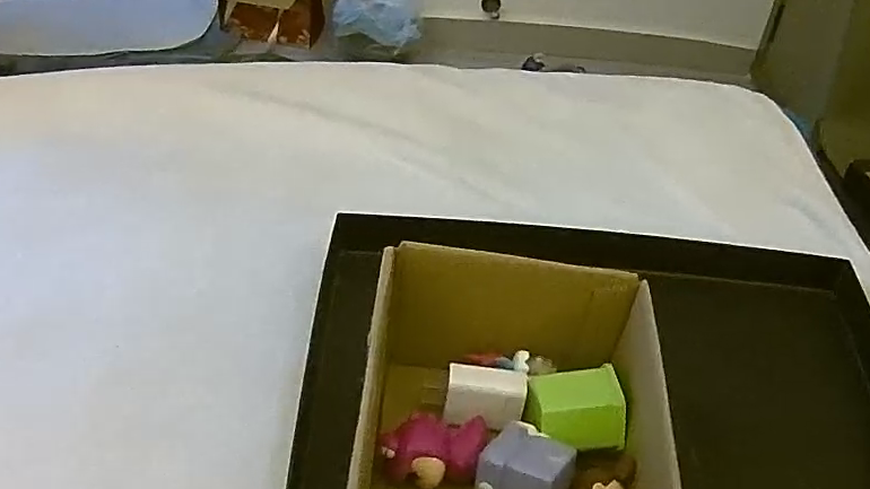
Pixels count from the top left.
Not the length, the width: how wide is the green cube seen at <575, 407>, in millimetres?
roughly 53 mm

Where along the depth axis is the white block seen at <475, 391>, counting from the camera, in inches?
roughly 18.0 in

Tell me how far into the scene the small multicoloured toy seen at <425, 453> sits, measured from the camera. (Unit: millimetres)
roughly 437 mm

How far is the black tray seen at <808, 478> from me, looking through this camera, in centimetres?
roughly 49.9 cm

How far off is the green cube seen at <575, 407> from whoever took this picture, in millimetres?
roughly 440 mm

